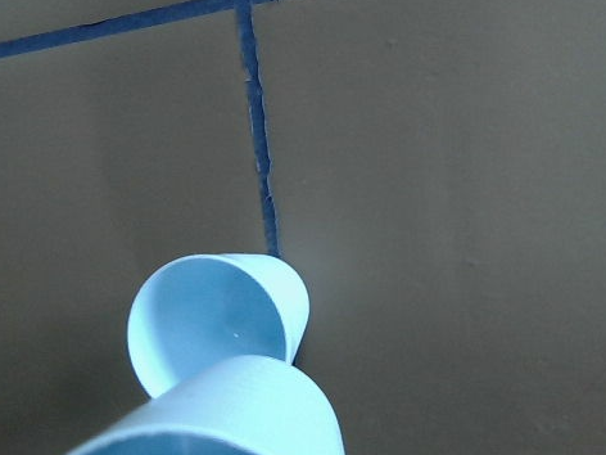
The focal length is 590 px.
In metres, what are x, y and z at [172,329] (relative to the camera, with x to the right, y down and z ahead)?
(-0.066, 0.052, 0.304)

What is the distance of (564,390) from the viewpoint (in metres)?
0.316

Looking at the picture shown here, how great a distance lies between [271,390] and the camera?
5.73 inches

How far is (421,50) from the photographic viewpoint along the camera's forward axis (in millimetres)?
316

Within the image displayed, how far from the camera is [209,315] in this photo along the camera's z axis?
0.330 meters

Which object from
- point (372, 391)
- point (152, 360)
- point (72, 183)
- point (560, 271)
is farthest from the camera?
point (72, 183)

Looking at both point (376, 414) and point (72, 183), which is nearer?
point (376, 414)

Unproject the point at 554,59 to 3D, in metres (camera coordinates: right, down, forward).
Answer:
(0.129, -0.086, 0.302)

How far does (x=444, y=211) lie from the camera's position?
1.055 feet

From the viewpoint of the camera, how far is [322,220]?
33.7cm

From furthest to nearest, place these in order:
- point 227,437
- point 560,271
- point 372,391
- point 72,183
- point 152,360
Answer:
point 72,183 > point 372,391 > point 560,271 > point 152,360 > point 227,437

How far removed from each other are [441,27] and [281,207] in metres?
0.132

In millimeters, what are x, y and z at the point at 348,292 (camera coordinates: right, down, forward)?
(26, 36, 338)

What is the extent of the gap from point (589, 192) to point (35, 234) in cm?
32.9

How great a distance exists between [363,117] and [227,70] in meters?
0.085

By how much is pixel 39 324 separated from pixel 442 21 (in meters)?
0.308

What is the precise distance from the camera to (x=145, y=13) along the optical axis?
0.350 m

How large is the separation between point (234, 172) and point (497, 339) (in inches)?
6.80

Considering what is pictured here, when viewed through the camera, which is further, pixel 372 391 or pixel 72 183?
pixel 72 183

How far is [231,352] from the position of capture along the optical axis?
33.6cm

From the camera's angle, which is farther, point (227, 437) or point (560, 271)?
point (560, 271)

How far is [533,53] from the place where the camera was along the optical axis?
304mm

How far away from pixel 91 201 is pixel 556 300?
27.5 cm
